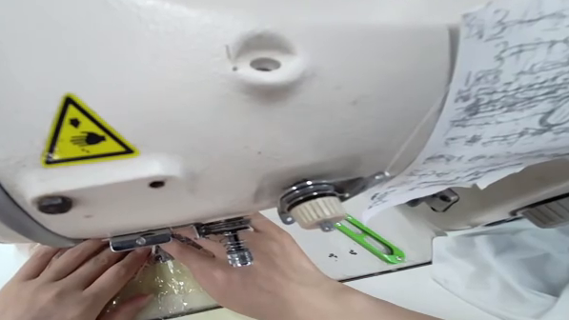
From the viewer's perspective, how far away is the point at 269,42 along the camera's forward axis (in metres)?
0.07

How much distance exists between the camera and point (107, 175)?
63 mm

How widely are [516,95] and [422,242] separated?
0.824 ft

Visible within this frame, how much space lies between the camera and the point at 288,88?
0.247 feet

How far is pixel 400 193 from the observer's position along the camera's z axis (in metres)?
0.15

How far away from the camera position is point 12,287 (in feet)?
0.52

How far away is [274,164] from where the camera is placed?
0.283 ft

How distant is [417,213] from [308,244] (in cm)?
11.7

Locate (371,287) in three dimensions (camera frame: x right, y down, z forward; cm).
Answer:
(7.2, 14.4, 27.2)

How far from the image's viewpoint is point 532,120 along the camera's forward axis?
0.11 metres

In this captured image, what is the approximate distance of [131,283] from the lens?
8.50 inches

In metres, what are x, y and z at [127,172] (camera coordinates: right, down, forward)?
(-0.036, 0.003, 0.065)

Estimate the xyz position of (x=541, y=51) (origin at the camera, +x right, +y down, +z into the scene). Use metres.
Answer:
(0.059, -0.033, 0.101)

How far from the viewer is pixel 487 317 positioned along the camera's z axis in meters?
0.27

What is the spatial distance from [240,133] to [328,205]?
0.129ft
